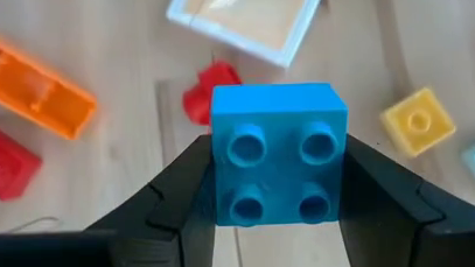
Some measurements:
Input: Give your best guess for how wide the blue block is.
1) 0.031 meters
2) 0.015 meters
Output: 1
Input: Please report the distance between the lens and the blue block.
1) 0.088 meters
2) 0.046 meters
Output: 1
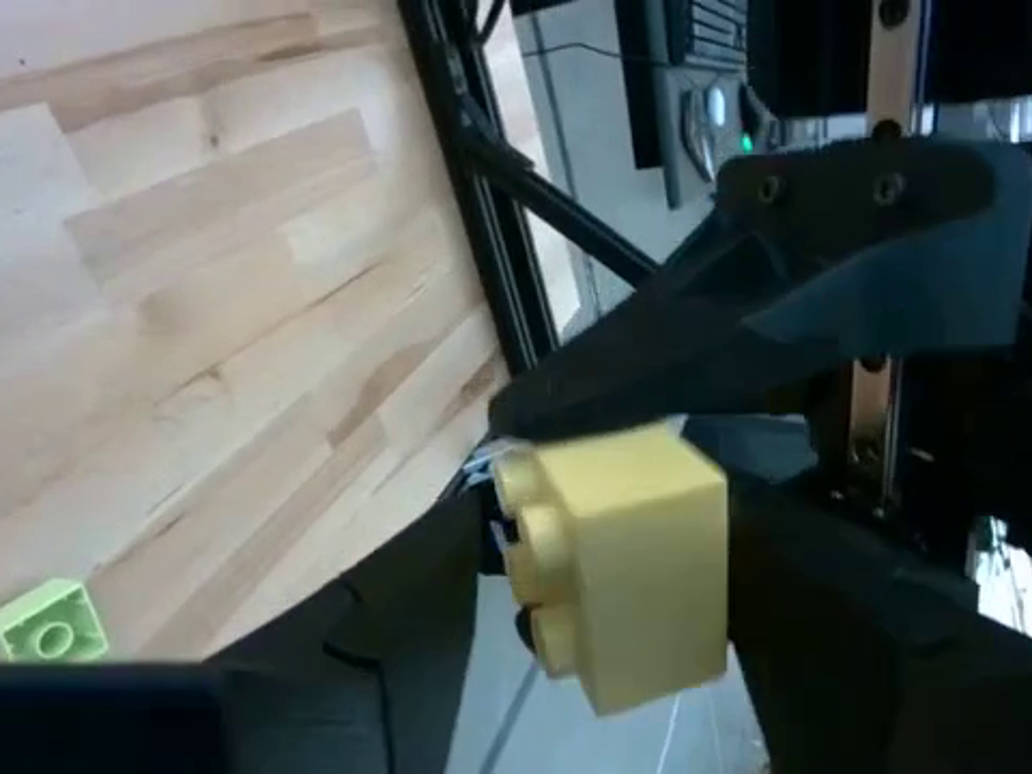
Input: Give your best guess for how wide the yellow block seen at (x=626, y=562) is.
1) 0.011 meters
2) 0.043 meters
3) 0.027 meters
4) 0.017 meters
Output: 3
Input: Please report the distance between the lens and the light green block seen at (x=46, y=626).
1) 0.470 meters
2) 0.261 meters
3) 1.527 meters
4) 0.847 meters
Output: 2
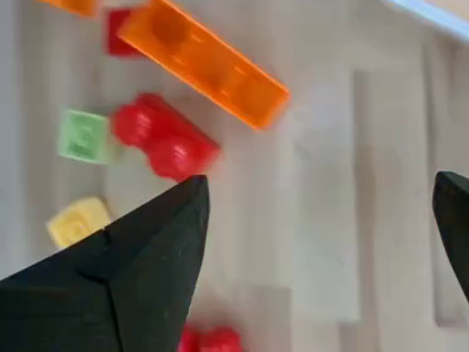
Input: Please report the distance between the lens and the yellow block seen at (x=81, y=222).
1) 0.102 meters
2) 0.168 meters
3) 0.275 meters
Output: 3
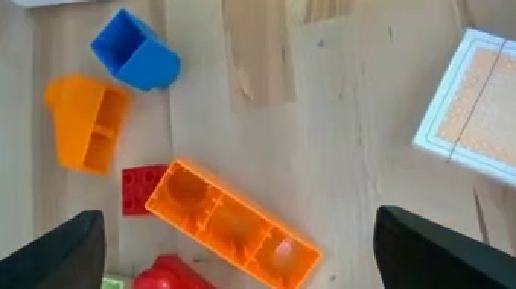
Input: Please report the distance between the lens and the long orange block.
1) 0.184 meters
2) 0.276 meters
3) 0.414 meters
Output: 2
